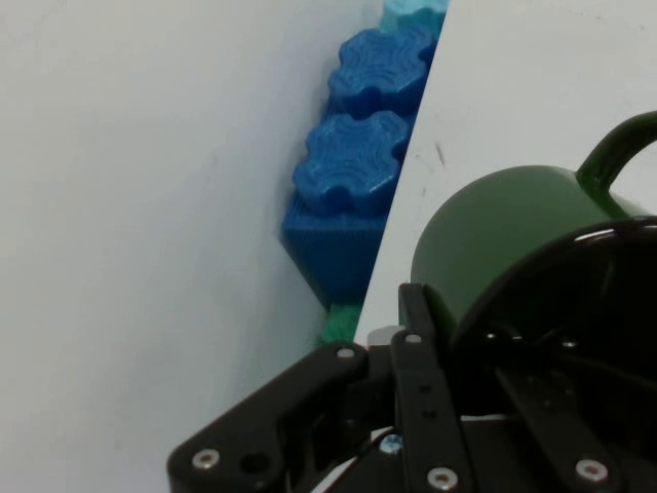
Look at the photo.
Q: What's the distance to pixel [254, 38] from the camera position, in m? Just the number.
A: 0.636
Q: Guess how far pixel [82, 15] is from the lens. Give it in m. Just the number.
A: 0.437
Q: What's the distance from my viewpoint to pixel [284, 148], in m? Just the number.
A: 0.698
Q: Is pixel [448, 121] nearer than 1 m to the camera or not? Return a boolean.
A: true
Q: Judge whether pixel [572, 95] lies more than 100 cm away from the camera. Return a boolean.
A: false
